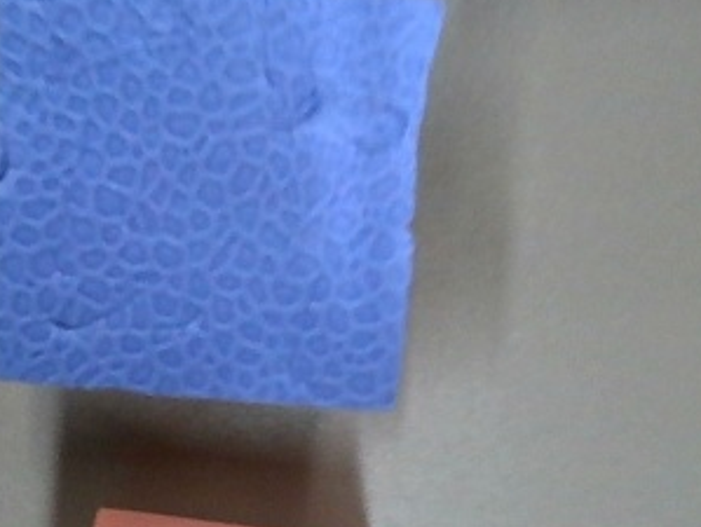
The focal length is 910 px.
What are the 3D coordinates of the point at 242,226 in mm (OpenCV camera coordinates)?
(-15, -5, 127)

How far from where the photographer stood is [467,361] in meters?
0.199

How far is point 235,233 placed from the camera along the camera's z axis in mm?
127

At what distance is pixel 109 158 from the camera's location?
123mm

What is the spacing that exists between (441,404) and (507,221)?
42 millimetres

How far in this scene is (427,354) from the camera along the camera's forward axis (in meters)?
0.197

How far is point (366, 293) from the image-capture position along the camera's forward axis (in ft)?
0.429

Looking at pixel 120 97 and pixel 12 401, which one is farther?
pixel 12 401

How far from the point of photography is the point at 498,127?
19.0cm

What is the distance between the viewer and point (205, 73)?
0.403 feet

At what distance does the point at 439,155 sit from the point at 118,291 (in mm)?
85

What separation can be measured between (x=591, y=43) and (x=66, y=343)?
12.2 cm

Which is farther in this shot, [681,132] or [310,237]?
[681,132]

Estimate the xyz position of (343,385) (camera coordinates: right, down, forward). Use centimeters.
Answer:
(-0.1, 1.8, 13.2)

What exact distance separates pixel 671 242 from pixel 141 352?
12.2 cm

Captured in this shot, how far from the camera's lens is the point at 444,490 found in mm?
203

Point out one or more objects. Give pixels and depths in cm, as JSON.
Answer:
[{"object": "purple block", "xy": [202, 179], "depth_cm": 12.5}]
